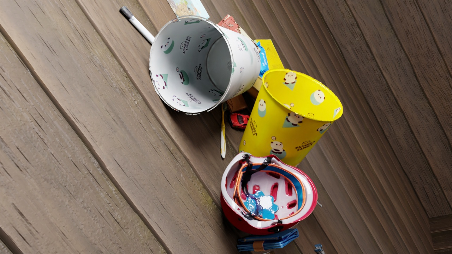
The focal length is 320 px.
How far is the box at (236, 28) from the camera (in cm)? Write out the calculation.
Opposite edges: (219, 22), (260, 50)
Physical size ≈ 17.2 cm
Size in pixels = √((260 - 219)² + (50 - 22)²) = 50 px
Depth = focal length · physical size / size in pixels = 320 · 17.2 / 50 = 110.1 cm
